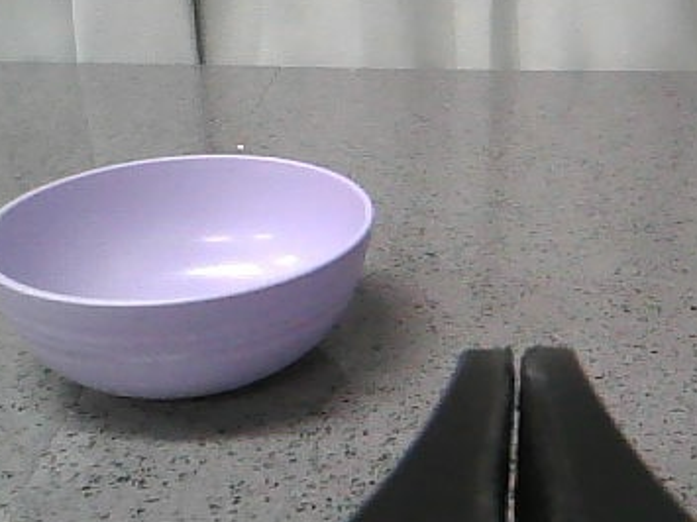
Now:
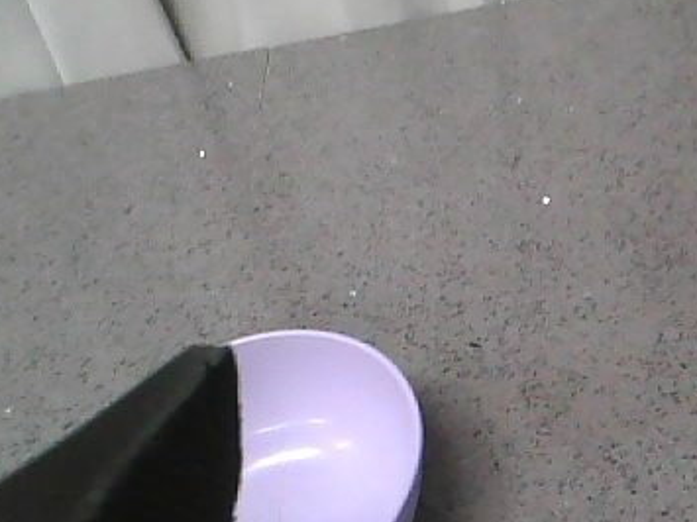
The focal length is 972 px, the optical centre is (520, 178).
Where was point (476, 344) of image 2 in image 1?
[432, 254]
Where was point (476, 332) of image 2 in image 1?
[433, 247]
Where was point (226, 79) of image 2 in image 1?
[234, 78]
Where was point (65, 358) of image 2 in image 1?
hidden
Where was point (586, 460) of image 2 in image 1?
[525, 335]
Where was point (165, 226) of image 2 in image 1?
[144, 150]
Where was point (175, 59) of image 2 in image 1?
[189, 61]
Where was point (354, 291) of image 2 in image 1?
hidden
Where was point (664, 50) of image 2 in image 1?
[654, 113]
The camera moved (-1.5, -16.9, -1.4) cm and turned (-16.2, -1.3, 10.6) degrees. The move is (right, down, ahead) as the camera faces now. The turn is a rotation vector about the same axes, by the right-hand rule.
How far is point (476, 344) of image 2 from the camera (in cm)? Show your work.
Match in image 1: (432, 254)
Lens distortion: small
Without the rotation = (432, 254) rotated by (16.2, 1.3, -10.6) degrees = (443, -9)
Parallax in y = -9 - 344 = -353 px
Pixels from centre = -9 - 178 = -187 px
Depth = (focal length * move down - pixels from centre * move ahead) / parallax = (972 * (-16.9) - (-187) * (-1.4)) / (-353) = (-16426.8 - 261.8) / (-353) = -16688.6 / (-353) = 47.3 cm
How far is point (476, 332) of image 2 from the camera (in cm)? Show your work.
Match in image 1: (433, 247)
Lens distortion: small
Without the rotation = (433, 247) rotated by (16.2, 1.3, -10.6) degrees = (442, -16)
Parallax in y = -16 - 332 = -348 px
Pixels from centre = -16 - 178 = -194 px
Depth = (focal length * move down - pixels from centre * move ahead) / parallax = (972 * (-16.9) - (-194) * (-1.4)) / (-348) = (-16426.8 - 271.6) / (-348) = -16698.4 / (-348) = 48.0 cm
